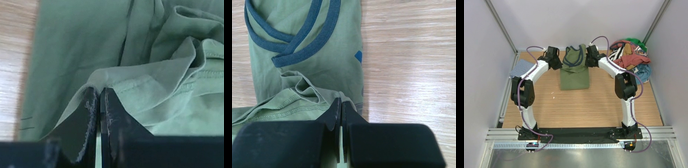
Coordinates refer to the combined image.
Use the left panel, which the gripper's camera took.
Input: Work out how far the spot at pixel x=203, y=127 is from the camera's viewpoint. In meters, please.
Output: 0.273
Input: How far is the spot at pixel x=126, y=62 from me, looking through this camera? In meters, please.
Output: 0.260
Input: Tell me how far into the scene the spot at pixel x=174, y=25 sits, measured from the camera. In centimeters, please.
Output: 24.2
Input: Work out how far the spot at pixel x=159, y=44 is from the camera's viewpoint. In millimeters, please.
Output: 255
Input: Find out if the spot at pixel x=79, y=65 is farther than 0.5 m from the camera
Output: No.
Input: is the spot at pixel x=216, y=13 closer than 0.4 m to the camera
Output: Yes.
